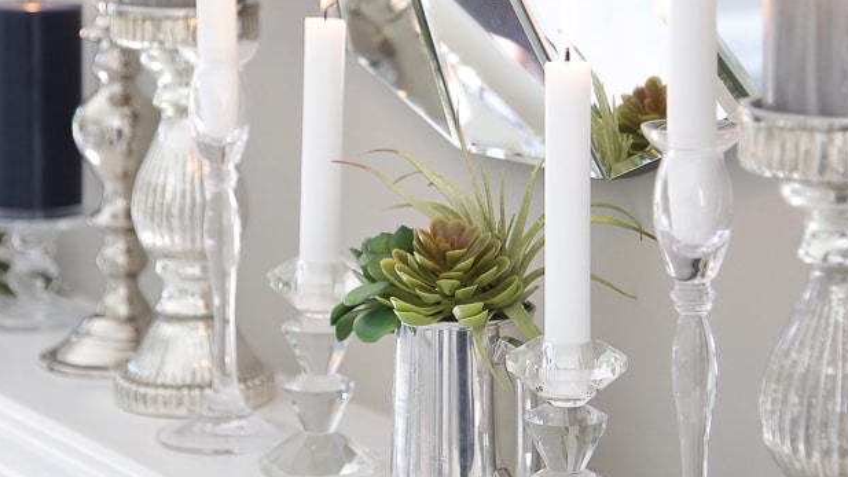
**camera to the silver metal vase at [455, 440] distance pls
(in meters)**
1.25 meters

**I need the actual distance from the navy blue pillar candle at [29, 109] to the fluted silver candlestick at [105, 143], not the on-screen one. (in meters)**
0.10 meters

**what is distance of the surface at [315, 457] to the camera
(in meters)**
1.36 meters

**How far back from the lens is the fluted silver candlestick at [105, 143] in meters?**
1.60 meters

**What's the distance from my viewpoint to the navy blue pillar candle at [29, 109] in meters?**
1.67 meters

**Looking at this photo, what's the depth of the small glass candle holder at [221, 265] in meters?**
1.41 meters

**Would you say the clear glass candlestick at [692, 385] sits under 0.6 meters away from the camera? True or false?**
False

